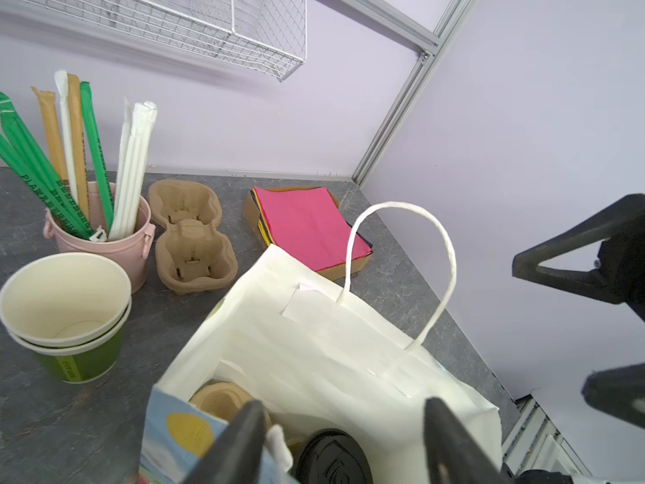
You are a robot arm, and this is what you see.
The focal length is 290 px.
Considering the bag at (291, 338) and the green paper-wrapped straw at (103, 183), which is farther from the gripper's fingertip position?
green paper-wrapped straw
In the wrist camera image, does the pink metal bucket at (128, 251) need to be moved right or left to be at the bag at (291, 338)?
right
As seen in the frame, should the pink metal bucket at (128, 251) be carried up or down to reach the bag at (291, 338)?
down
